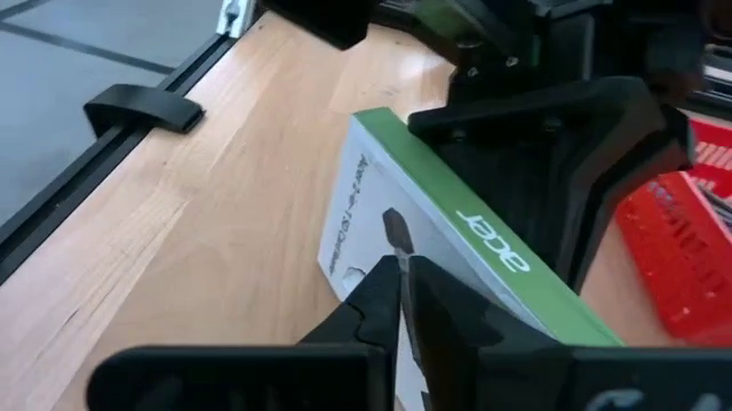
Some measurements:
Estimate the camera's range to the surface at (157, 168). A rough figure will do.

The surface at (157, 168) sits about 7 inches away.

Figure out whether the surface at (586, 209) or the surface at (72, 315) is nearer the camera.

That would be the surface at (586, 209).

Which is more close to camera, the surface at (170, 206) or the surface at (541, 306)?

Closer: the surface at (541, 306)

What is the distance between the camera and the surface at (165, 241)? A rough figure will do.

Somewhere near 6 inches.

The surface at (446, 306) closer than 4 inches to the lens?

yes

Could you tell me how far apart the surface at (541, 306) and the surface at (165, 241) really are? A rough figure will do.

Approximately 6 inches.

